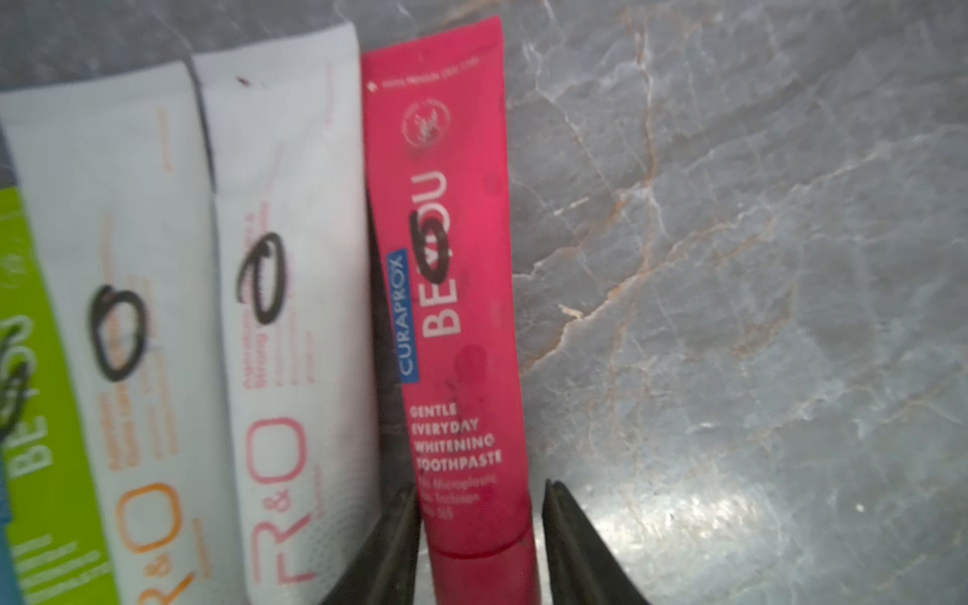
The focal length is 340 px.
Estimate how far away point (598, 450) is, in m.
0.107
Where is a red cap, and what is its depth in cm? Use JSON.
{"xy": [499, 578], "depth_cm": 7.9}
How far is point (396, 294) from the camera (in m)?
0.085
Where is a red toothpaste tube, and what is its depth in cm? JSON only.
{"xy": [435, 129], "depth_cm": 8.6}
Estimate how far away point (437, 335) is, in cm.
8.0
